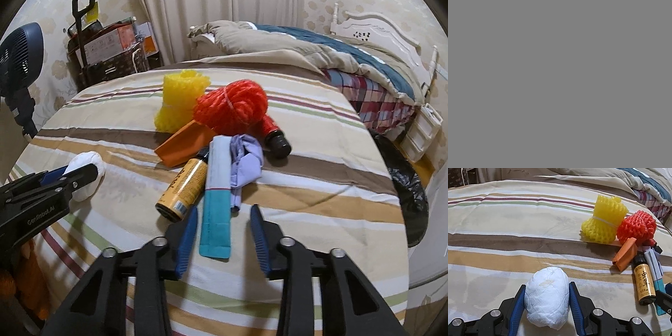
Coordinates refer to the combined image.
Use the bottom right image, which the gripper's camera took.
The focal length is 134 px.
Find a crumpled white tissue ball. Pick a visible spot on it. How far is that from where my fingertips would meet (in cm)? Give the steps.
Where the fingertips would meet: at (546, 289), depth ≈ 13.1 cm
Crumpled white tissue ball: at (547, 296), depth ≈ 9.6 cm
Ahead = object depth - fingertip depth = 9.6 - 13.1 = -3.5 cm
Right of the fingertips ≈ 0.1 cm
Down from the fingertips ≈ -0.4 cm
Distance = √(ahead² + right² + down²) = √((-3.5)² + 0.1² + (-0.4)²) = 3.5 cm
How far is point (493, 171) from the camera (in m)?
1.481
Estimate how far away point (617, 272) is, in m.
0.158
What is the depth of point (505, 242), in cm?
17.5
